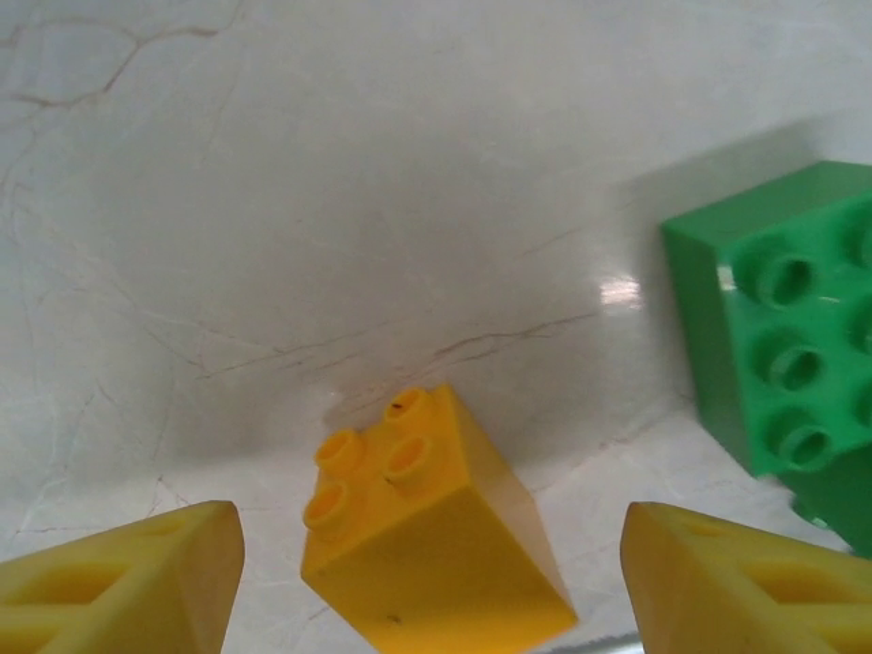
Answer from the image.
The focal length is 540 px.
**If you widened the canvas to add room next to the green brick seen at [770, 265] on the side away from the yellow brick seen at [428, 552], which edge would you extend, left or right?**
Right.

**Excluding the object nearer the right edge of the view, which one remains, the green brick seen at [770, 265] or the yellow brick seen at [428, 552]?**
The yellow brick.

